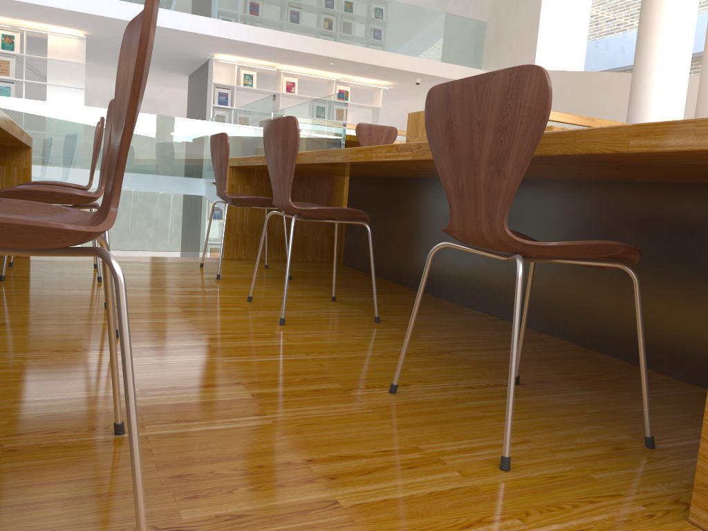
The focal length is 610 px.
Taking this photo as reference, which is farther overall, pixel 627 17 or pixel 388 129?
pixel 627 17

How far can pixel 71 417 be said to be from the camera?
3.74 ft

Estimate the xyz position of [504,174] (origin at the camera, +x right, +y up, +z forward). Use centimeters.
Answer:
(27, 16, 111)

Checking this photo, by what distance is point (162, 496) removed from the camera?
2.90 ft

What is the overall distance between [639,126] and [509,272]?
143 cm

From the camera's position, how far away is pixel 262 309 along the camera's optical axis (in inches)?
89.9

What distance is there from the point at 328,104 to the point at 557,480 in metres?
3.58

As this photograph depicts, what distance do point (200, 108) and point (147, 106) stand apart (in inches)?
131

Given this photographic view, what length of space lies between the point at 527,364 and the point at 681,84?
4160 mm

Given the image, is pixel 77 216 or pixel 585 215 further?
pixel 585 215

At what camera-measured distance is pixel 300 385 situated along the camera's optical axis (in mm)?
1432

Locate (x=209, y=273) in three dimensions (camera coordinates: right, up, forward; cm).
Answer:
(-73, -4, 308)

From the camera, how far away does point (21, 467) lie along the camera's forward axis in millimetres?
935

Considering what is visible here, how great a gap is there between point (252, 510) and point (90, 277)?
6.91 feet

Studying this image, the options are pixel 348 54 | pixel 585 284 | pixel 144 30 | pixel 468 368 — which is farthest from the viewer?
pixel 348 54

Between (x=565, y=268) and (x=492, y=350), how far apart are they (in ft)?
1.52

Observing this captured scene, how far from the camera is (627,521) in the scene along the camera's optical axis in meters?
0.91

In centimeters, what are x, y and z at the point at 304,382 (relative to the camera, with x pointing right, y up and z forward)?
(-12, -28, 145)

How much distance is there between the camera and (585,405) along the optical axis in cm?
145

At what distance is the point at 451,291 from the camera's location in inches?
109

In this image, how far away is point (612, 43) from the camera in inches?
312

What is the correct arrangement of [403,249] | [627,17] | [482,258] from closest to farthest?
[482,258], [403,249], [627,17]

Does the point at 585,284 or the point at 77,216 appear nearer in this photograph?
the point at 77,216
